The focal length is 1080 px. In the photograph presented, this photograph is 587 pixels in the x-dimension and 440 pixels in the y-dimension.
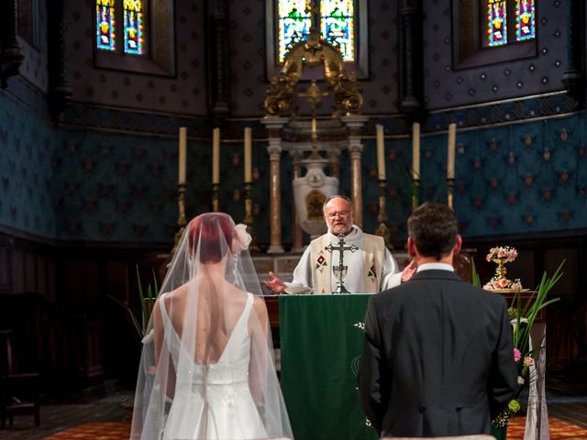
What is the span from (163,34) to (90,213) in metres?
2.99

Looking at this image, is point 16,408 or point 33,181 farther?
point 33,181

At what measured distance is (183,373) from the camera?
455 centimetres

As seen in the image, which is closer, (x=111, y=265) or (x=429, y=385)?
(x=429, y=385)

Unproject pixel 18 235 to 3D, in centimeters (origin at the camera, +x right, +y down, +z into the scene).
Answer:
(-322, 18, 1265)

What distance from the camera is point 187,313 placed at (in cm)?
448

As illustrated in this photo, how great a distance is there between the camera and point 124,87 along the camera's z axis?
49.5 feet

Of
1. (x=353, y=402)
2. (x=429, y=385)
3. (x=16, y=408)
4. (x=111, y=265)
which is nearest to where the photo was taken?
(x=429, y=385)

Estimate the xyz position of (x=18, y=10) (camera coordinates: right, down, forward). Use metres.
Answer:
(-3.42, -2.61, 13.47)

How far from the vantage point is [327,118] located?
13.5 metres

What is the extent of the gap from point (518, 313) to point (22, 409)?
555 centimetres

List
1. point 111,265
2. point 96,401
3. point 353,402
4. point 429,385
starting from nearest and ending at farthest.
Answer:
point 429,385
point 353,402
point 96,401
point 111,265

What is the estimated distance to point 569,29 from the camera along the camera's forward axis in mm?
14188

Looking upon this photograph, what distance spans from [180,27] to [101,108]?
6.16 ft

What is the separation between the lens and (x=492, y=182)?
14.7 m

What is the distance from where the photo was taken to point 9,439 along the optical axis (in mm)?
9148

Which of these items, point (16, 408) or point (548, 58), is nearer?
point (16, 408)

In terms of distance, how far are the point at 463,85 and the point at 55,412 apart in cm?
749

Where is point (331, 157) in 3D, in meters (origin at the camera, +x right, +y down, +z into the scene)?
(0.46, -0.75, 12.97)

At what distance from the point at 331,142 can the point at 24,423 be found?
4.97 meters

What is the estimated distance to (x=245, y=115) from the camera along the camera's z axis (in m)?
15.7

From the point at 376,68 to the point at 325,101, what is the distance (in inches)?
35.5

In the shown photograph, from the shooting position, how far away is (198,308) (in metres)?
4.48
